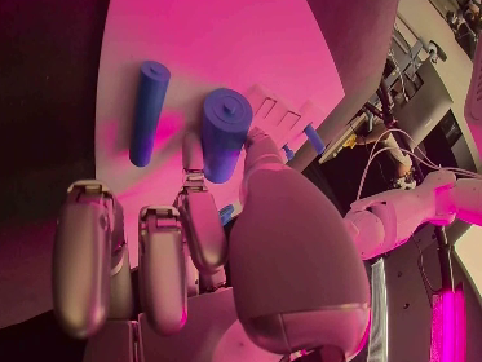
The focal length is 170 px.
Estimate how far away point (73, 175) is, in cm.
8.3
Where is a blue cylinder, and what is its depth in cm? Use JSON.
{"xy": [154, 79], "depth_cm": 6.3}
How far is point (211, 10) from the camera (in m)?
0.067
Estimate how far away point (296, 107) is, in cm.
19.9
